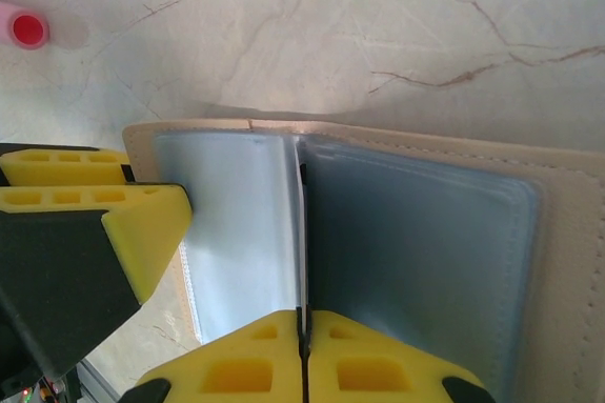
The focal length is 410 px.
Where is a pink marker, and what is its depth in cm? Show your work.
Pixel: (8, 21)
Endpoints: (2, 41), (10, 3)
Apparent span = sqrt((10 - 2)**2 + (41 - 3)**2) = 39 px
True span ~ 2.1 cm
Depth = focal length * true span / apparent span = 410 * 2.1 / 39 = 22.1 cm
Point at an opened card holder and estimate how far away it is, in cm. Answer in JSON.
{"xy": [429, 229], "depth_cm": 9.8}
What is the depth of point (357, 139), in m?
0.110
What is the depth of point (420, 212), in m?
0.099
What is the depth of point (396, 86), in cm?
10.2
